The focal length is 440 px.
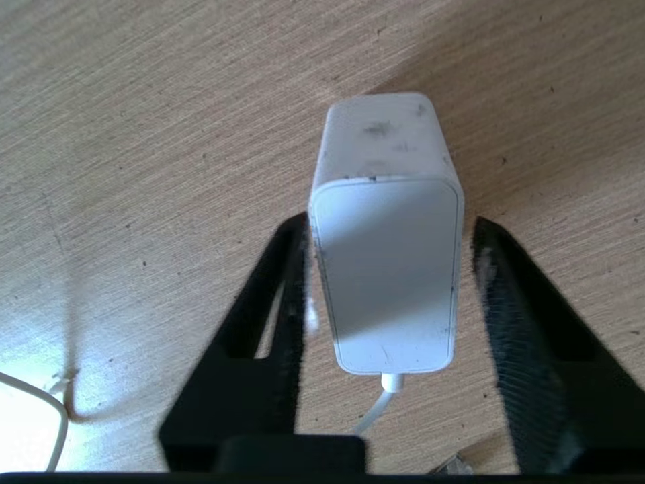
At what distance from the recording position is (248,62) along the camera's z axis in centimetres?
13.4

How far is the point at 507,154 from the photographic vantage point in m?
0.131

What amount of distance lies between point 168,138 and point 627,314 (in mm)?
165

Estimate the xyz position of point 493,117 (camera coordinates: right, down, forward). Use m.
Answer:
(0.051, -0.037, 0.127)

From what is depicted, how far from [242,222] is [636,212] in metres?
0.128

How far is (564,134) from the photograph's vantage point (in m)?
0.126

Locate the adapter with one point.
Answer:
(388, 269)

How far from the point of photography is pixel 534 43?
119mm

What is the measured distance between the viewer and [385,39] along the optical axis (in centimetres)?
12.5

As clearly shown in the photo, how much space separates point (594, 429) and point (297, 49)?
11.9 cm

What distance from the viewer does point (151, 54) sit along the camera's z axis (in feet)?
0.453

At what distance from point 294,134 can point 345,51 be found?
2.9cm

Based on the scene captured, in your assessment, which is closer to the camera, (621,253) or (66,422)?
(621,253)

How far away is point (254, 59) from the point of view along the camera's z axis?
133mm

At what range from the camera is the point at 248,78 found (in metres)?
0.136

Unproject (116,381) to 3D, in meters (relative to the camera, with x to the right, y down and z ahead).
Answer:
(-0.084, 0.057, 0.184)

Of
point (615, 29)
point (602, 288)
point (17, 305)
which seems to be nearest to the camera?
point (615, 29)
